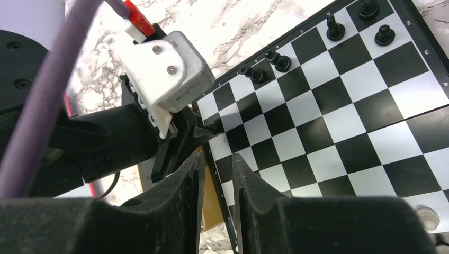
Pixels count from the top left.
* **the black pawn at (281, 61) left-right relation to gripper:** Right
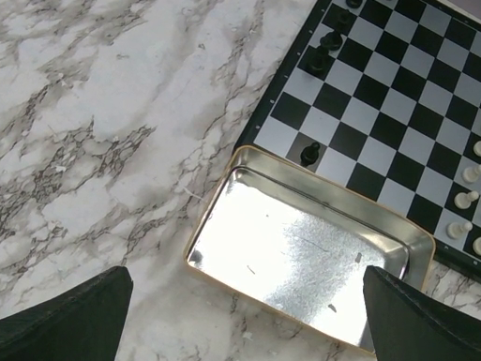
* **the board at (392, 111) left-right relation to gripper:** Right
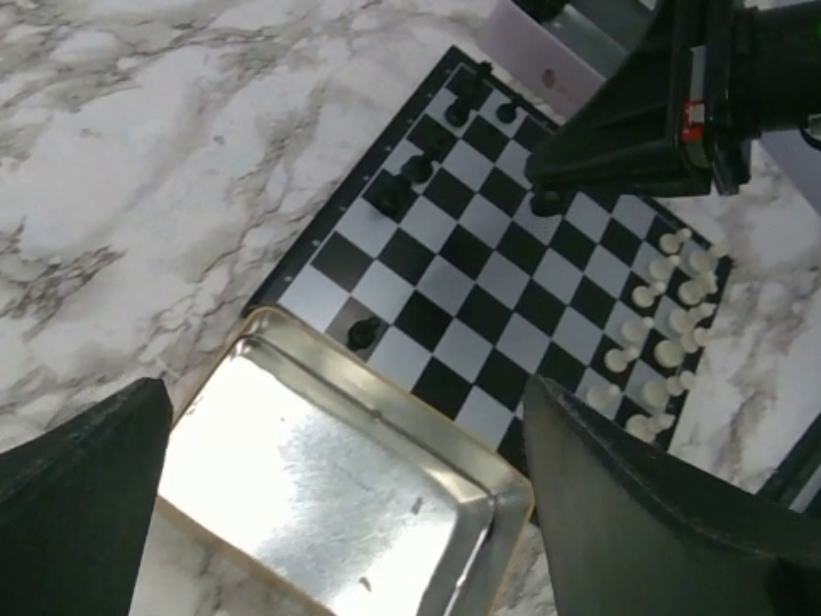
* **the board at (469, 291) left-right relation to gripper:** Right
